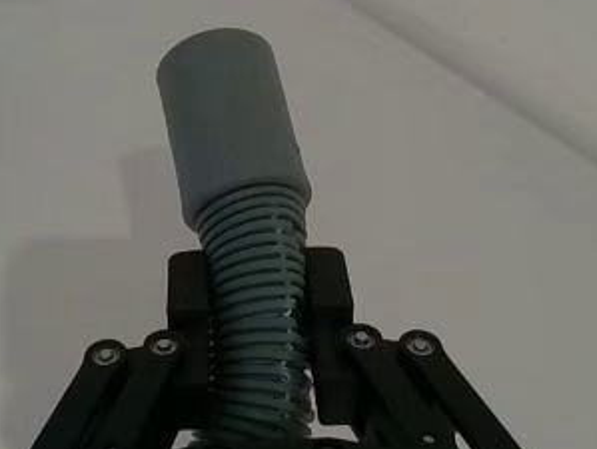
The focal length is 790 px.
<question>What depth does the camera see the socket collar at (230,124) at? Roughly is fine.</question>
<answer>169 mm</answer>
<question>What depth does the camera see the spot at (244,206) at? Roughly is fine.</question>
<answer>164 mm</answer>
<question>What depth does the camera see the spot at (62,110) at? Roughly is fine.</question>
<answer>287 mm</answer>
